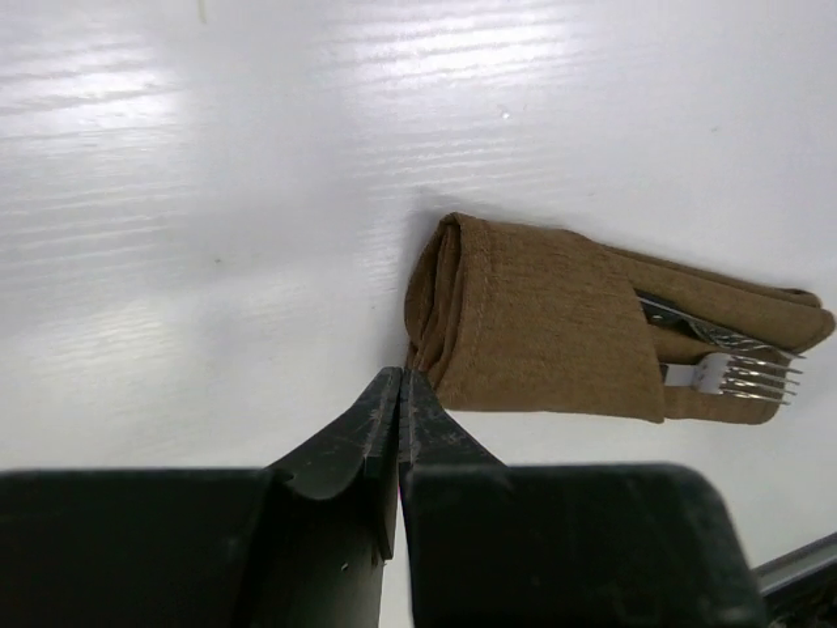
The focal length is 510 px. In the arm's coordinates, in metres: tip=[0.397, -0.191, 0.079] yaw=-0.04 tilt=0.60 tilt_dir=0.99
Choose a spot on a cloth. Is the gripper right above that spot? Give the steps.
Cloth: at (525, 317)
Spot straight below the gripper: (354, 305)
Offset right in the picture ~ 0.062 m
Offset up in the picture ~ -0.004 m
Picture right, in the arm's axes = (cos(yaw), sin(yaw)) = (cos(-0.04), sin(-0.04)) = (0.999, -0.040)
Picture up, in the arm's axes = (-sin(yaw), cos(yaw)) = (0.040, 0.999)
Move = offset right * picture right + offset up * picture up = 0.062 * (0.999, -0.040) + (-0.004) * (0.040, 0.999) = (0.062, -0.006) m
Goal = tip + move = (0.397, -0.191) + (0.062, -0.006) = (0.459, -0.197) m
Distance to move = sqrt(0.062**2 + (-0.006)**2) = 0.062 m
Lined up (within 0.02 m)? 0.062 >= 0.02, so no
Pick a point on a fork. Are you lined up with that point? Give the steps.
Fork: at (722, 373)
Spot straight below the gripper: (354, 305)
Offset right in the picture ~ 0.197 m
Offset up in the picture ~ -0.059 m
Picture right, in the arm's axes = (cos(yaw), sin(yaw)) = (cos(-0.04), sin(-0.04)) = (0.999, -0.040)
Picture up, in the arm's axes = (-sin(yaw), cos(yaw)) = (0.040, 0.999)
Move = offset right * picture right + offset up * picture up = 0.197 * (0.999, -0.040) + (-0.059) * (0.040, 0.999) = (0.194, -0.067) m
Goal = tip + move = (0.397, -0.191) + (0.194, -0.067) = (0.591, -0.258) m
Distance to move = sqrt(0.194**2 + (-0.067)**2) = 0.205 m
Lined up (within 0.02 m)? 0.205 >= 0.02, so no
